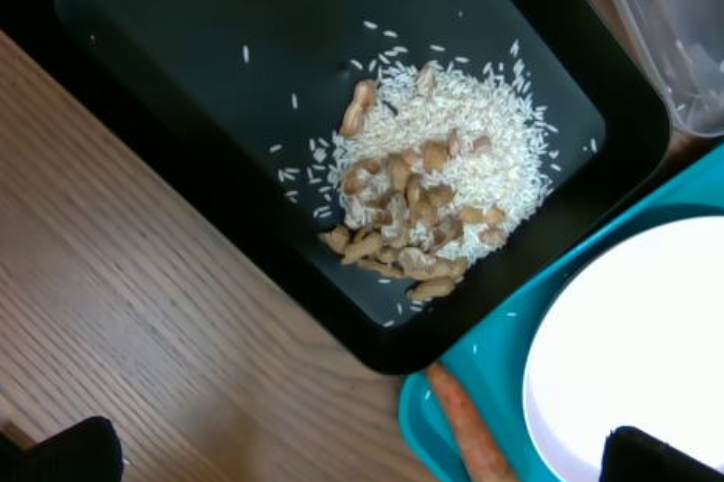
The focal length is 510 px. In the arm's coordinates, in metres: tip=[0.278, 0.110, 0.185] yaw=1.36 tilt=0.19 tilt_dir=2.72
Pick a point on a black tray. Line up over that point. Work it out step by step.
Black tray: pixel (137, 45)
Where the gripper would land: (347, 241)
Offset right in the picture: about -0.103 m
Offset up in the picture: about 0.096 m
Picture right, in the arm's axes = (cos(yaw), sin(yaw)) = (cos(1.36), sin(1.36)) = (0.209, 0.978)
Picture up, in the arm's axes = (-sin(yaw), cos(yaw)) = (-0.978, 0.209)
Move = offset right * picture right + offset up * picture up = -0.103 * (0.209, 0.978) + 0.096 * (-0.978, 0.209) = (-0.115, -0.081) m
Goal = tip + move = (0.278, 0.110) + (-0.115, -0.081) = (0.163, 0.029) m
Length of the move = sqrt((-0.115)^2 + (-0.081)^2) = 0.141 m
Lined up to begin with (within 0.02 m)? 0.141 >= 0.02, so no
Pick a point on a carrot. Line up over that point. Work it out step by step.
Carrot: pixel (491, 470)
Where the gripper would land: (347, 241)
Offset right in the picture: about 0.083 m
Offset up in the picture: about -0.133 m
Picture right, in the arm's axes = (cos(yaw), sin(yaw)) = (cos(1.36), sin(1.36)) = (0.209, 0.978)
Picture up, in the arm's axes = (-sin(yaw), cos(yaw)) = (-0.978, 0.209)
Move = offset right * picture right + offset up * picture up = 0.083 * (0.209, 0.978) + (-0.133) * (-0.978, 0.209) = (0.147, 0.053) m
Goal = tip + move = (0.278, 0.110) + (0.147, 0.053) = (0.425, 0.163) m
Length of the move = sqrt(0.147^2 + 0.053^2) = 0.156 m
Lined up to begin with (within 0.02 m)? 0.156 >= 0.02, so no
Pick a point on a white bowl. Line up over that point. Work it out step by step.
White bowl: pixel (695, 344)
Where the gripper would land: (347, 241)
Offset right in the picture: about 0.206 m
Offset up in the picture: about -0.064 m
Picture right, in the arm's axes = (cos(yaw), sin(yaw)) = (cos(1.36), sin(1.36)) = (0.209, 0.978)
Picture up, in the arm's axes = (-sin(yaw), cos(yaw)) = (-0.978, 0.209)
Move = offset right * picture right + offset up * picture up = 0.206 * (0.209, 0.978) + (-0.064) * (-0.978, 0.209) = (0.106, 0.188) m
Goal = tip + move = (0.278, 0.110) + (0.106, 0.188) = (0.384, 0.298) m
Length of the move = sqrt(0.106^2 + 0.188^2) = 0.216 m
Lined up to begin with (within 0.02 m)? 0.216 >= 0.02, so no
